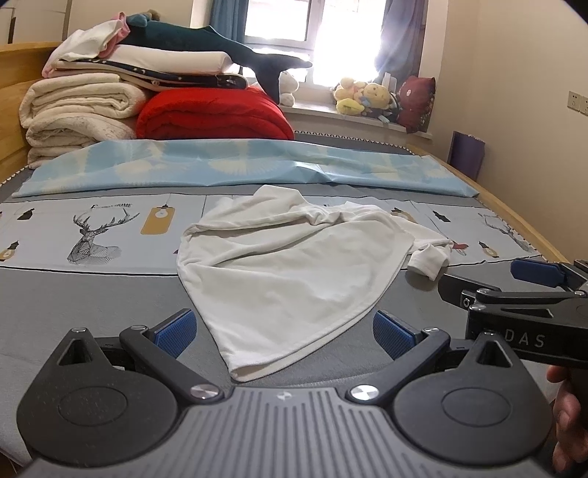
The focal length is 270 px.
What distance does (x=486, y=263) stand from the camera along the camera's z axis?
0.59m

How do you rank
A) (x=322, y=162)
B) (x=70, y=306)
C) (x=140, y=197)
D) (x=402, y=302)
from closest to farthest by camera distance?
(x=70, y=306), (x=402, y=302), (x=140, y=197), (x=322, y=162)

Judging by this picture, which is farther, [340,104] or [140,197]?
[340,104]

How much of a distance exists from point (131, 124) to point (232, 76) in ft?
1.38

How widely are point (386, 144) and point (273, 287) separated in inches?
54.14

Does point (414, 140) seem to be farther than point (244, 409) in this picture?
Yes

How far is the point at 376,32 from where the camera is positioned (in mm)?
1741

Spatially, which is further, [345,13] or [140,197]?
[345,13]

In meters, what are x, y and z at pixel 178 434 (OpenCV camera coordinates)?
(-0.023, 0.039, 0.044)

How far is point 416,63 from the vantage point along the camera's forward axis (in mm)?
1519

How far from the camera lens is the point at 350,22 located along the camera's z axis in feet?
5.64

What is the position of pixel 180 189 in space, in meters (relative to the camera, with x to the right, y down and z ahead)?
(-0.301, -0.157, 0.725)

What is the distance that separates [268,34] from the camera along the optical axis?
1.78 meters

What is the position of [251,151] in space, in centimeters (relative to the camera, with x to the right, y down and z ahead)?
(-12.3, -32.2, 90.4)

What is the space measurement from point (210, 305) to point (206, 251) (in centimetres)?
13.9

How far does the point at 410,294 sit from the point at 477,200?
0.83 meters

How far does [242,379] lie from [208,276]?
191 mm

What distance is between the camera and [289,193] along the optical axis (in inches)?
25.03

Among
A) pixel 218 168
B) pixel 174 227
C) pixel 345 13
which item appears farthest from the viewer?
pixel 345 13

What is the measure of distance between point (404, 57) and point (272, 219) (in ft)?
6.42

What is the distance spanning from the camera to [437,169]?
3.598ft

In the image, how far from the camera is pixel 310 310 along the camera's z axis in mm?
412

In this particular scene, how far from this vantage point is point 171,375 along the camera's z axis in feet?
0.21
